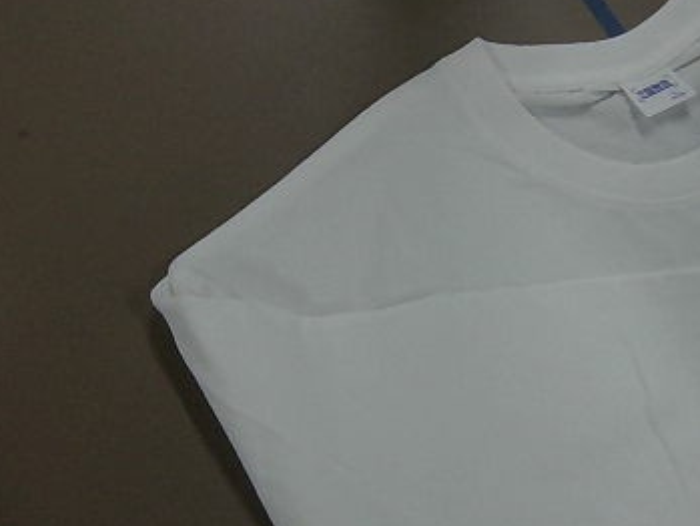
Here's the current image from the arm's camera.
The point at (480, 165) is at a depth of 424 mm.
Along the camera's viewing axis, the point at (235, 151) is 422 mm out.
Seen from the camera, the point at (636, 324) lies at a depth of 397 mm.
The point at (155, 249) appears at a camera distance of 403 mm.
